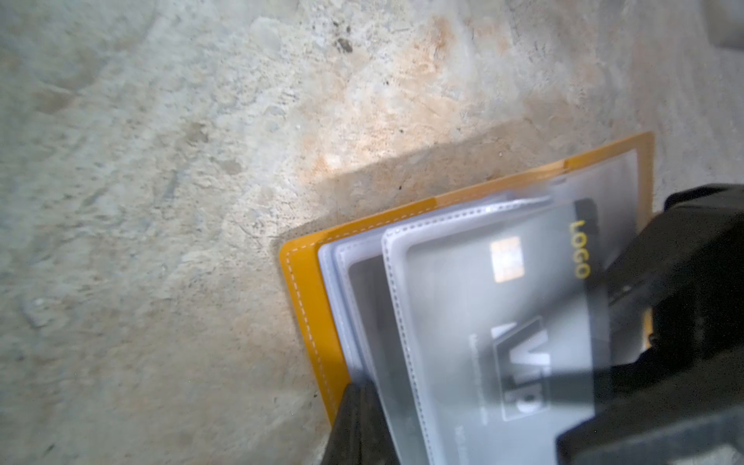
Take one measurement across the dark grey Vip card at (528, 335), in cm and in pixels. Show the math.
Actual span ≈ 5.8 cm
Endpoints: (409, 348), (602, 328)
Span in pixels = √((602 − 409)² + (348 − 328)²) = 194 px
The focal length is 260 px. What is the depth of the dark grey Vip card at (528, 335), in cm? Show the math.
Distance from the camera = focal length × actual span / span in pixels = 260 × 5.8 / 194 = 7.8 cm
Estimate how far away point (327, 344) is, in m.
0.090
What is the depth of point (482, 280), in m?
0.076
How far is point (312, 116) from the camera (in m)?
0.094
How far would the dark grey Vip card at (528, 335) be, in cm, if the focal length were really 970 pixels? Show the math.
Distance from the camera = focal length × actual span / span in pixels = 970 × 5.8 / 194 = 29.0 cm
